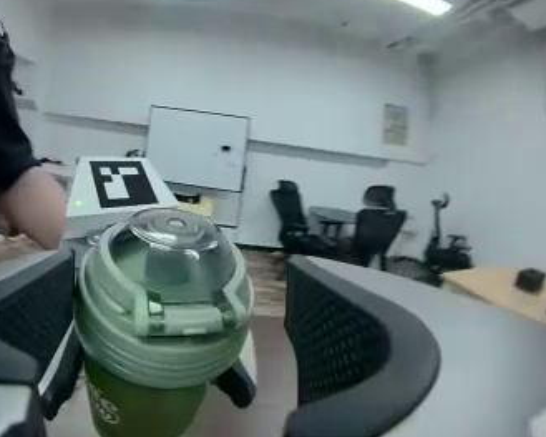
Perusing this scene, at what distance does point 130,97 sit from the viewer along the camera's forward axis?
8.324 feet

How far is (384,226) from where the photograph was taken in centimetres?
222.4

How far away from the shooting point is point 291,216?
129.95 inches

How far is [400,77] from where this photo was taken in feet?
11.482

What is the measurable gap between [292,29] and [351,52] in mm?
913

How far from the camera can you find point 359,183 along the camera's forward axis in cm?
371.3

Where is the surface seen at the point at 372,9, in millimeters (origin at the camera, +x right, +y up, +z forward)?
(1618, 2625, 2795)

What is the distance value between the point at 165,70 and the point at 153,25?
2.254ft

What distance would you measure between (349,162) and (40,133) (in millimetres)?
4409

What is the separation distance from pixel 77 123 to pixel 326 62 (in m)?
3.579

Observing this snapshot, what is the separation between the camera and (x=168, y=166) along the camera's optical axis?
277.3cm

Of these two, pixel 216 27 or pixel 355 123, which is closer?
pixel 216 27

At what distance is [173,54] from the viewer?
2539 millimetres

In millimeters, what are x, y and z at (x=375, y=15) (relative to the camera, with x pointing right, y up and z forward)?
(1713, 2635, 2946)

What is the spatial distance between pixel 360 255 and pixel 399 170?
2139mm

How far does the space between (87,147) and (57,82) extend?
1.072 meters

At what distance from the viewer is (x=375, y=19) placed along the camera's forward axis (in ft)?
9.898

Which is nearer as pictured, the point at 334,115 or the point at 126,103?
the point at 126,103

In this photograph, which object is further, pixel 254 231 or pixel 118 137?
pixel 254 231

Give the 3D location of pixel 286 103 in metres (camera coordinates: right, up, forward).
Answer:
(0.240, 1.449, 3.135)

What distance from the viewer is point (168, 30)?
2424mm
